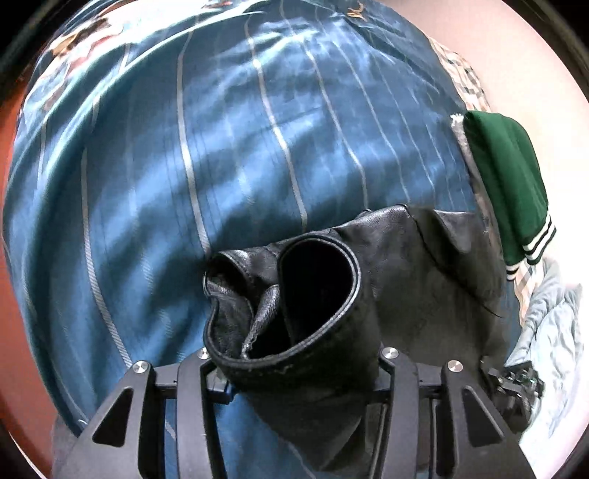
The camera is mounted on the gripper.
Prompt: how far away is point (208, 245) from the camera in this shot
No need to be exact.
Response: 15 cm or so.

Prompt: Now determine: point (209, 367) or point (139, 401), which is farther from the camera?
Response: Point (209, 367) lies farther out.

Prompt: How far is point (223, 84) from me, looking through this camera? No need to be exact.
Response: I'd estimate 17 cm.

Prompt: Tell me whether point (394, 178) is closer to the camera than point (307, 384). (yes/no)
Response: No

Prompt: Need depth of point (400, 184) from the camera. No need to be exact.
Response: Estimated at 25 cm.

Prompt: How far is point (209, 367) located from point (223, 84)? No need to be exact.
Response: It's about 23 cm.

